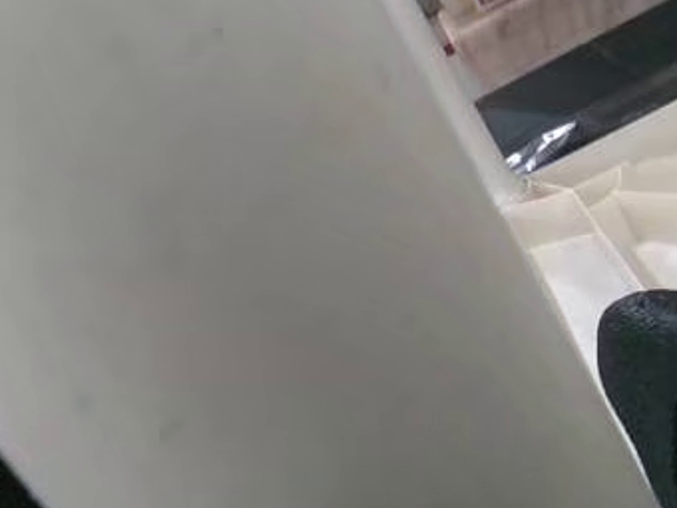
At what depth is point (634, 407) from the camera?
9.0 centimetres

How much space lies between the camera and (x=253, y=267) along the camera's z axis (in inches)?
2.39

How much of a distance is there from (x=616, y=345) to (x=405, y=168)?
0.150 feet

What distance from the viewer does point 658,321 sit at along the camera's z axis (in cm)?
8.8

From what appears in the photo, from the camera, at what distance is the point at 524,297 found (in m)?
0.066

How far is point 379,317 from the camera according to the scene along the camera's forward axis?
6.2cm

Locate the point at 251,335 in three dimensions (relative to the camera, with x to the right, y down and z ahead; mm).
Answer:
(-7, 6, 61)

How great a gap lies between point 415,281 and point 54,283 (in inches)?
1.08

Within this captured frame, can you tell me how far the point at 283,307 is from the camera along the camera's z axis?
61 mm

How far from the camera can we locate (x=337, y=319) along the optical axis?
6.2 centimetres

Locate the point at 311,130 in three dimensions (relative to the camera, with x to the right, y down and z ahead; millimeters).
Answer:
(-2, -9, 60)

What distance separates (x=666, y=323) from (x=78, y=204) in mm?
61

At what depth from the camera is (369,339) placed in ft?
0.205

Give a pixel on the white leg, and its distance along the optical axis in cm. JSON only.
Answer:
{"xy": [148, 212], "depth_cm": 5.9}
